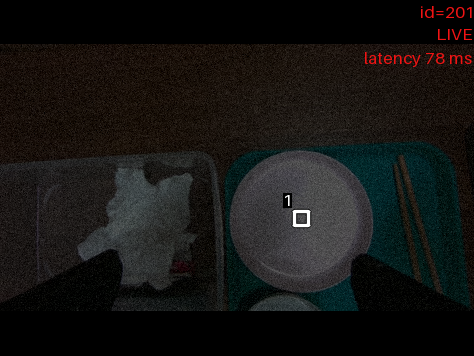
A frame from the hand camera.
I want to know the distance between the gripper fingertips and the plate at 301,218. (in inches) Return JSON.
{"estimate_in": 10.2}
